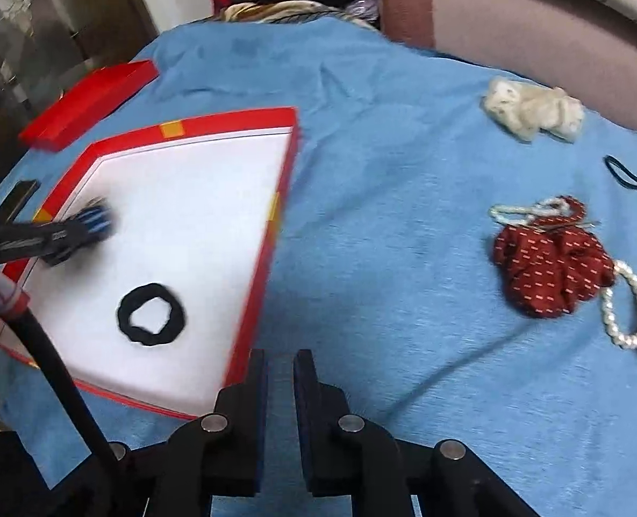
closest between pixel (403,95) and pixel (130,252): Pixel (130,252)
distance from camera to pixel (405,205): 0.236 m
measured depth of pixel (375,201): 0.241 m
